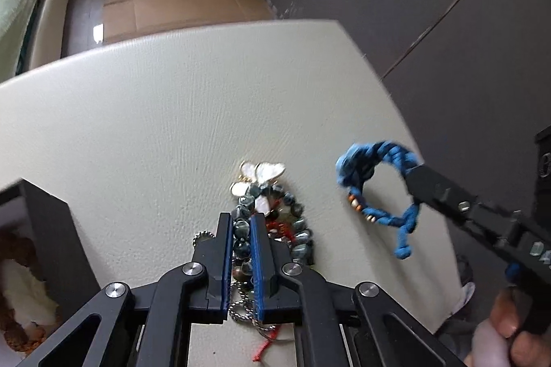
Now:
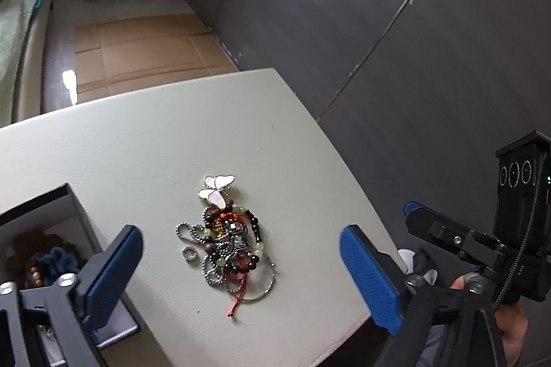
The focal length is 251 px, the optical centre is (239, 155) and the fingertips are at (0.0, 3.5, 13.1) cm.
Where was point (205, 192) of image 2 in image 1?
[240, 187]
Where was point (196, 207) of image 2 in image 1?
[225, 207]
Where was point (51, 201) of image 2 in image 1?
[9, 200]
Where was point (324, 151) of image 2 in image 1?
[391, 127]
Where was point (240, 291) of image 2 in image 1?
[273, 330]
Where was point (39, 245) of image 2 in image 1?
[8, 250]
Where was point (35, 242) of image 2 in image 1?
[4, 247]
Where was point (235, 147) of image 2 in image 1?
[287, 120]
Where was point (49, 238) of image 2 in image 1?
[20, 243]
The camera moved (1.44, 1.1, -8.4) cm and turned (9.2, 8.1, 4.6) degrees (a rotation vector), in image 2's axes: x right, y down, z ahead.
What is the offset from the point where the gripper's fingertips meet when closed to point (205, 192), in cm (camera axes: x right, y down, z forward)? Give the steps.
Match in image 1: (240, 187)
Lens distortion: small
With the camera's turn undone = (240, 187) rotated by (-9.2, -8.1, -4.6) degrees = (208, 231)
Parallax in y = 231 − 192 = 39 px
Pixels from centre = 231 − 155 = 76 px
Depth = (focal length × move down − pixels from centre × move ahead) ÷ parallax = (251 × 1.1 − 76 × (-8.4)) ÷ 39 = (276.1 − (-638.4)) ÷ 39 = 914.5 ÷ 39 = 23.4 cm
Right of the camera = (x − centre x) × depth ÷ focal length = (205 − 239) × 23.4 ÷ 251 = -3.2 cm
Down from the camera = (y − centre y) × depth ÷ focal length = (192 − 155) × 23.4 ÷ 251 = 3.4 cm
From the fingertips = (right, down, depth) − fingertips = (-3.2, 3.4, 23.4) − (0.0, 3.5, 13.1) = (-3.2, -0.1, 10.3) cm
Would closing now pinch that exact spot? no
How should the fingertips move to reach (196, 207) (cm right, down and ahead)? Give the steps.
Match in image 1: (225, 207)
Lens distortion: small
With the camera's turn undone = (225, 207) rotated by (-9.2, -8.1, -4.6) degrees = (193, 255)
Parallax in y = 255 − 207 = 48 px
Pixels from centre = 255 − 155 = 100 px
Depth = (focal length × move down − pixels from centre × move ahead) ÷ parallax = (251 × 1.1 − 100 × (-8.4)) ÷ 48 = (276.1 − (-840)) ÷ 48 = 1116.1 ÷ 48 = 23.3 cm
Right of the camera ≈ -4.1 cm
Down from the camera ≈ 5.0 cm
From the fingertips = (right, down, depth) − fingertips = (-4.1, 5.0, 23.3) − (0.0, 3.5, 13.1) = (-4.1, 1.5, 10.2) cm
Would closing now pinch that exact spot? no
